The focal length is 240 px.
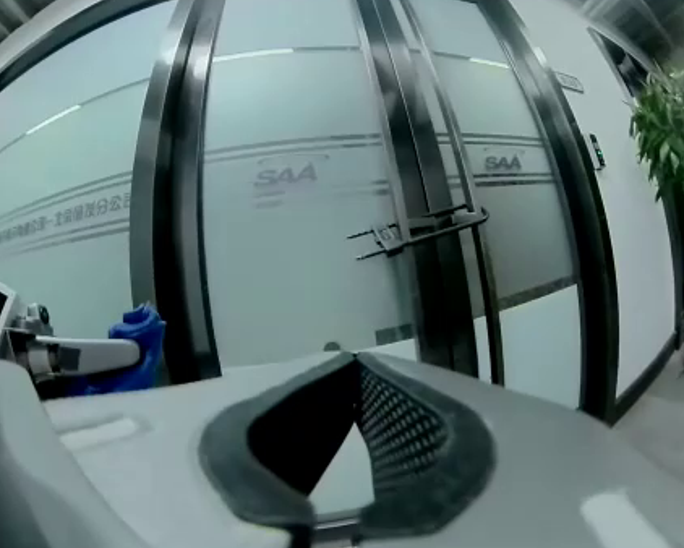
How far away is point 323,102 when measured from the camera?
72.1cm

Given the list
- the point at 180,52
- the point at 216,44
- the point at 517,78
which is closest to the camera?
the point at 180,52

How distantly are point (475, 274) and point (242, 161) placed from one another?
2.798 ft

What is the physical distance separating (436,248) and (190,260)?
0.754 meters

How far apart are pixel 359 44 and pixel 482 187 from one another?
2.520 ft

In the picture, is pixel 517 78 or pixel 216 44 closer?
pixel 216 44

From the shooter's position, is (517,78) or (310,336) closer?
(310,336)

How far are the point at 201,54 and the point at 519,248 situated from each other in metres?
1.454

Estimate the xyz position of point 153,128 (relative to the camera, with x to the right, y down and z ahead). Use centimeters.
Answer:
(-60.0, -42.5, 57.8)

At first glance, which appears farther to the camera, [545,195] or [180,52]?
[545,195]

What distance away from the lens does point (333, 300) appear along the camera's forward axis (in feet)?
2.368

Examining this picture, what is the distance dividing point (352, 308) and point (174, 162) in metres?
0.736

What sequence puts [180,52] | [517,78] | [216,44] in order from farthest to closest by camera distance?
[517,78]
[216,44]
[180,52]

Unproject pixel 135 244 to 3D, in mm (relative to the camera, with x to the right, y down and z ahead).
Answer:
(-582, -65, 579)

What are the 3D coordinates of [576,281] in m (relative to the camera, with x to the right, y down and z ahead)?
(1.011, 0.069, 0.810)

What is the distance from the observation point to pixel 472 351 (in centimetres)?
74.8

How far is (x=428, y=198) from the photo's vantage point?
0.726 m

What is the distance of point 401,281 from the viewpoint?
29.08 inches

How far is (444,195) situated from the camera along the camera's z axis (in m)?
0.732

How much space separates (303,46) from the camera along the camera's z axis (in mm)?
715

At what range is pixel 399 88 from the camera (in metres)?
0.726

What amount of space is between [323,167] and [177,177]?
47.3 centimetres

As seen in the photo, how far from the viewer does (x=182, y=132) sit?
2.174 feet
